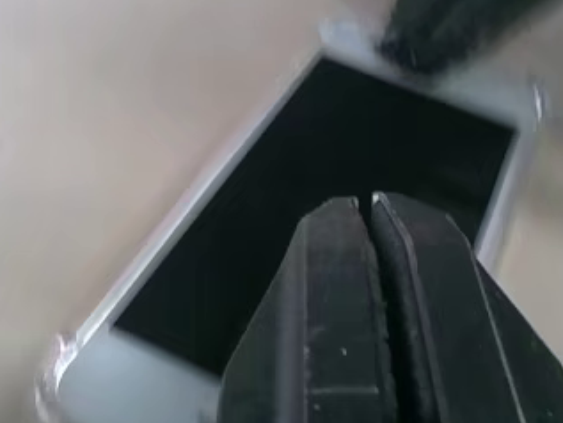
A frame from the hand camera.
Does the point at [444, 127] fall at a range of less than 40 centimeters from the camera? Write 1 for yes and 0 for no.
1

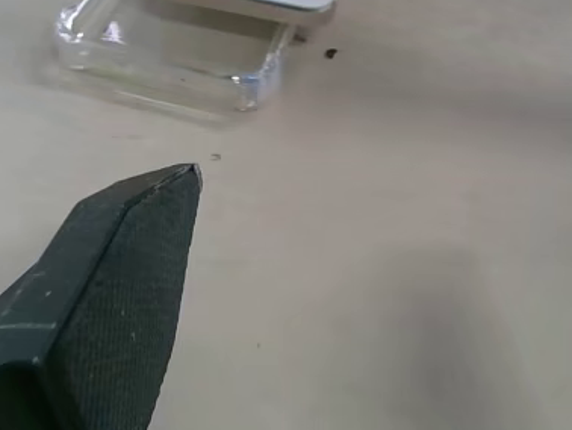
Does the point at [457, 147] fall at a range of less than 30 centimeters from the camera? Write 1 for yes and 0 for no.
1

